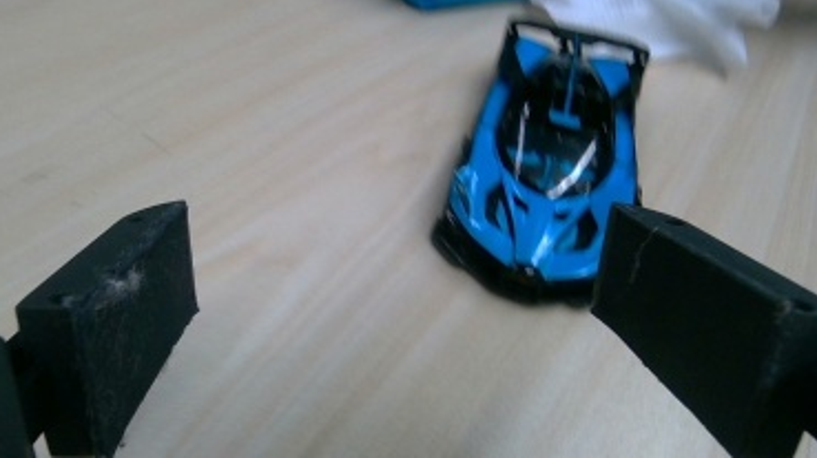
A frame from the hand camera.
| the toy car at pixel (x=545, y=171) measured width | 6.3 cm |
| the toy car at pixel (x=545, y=171) range from camera | 17.7 cm |
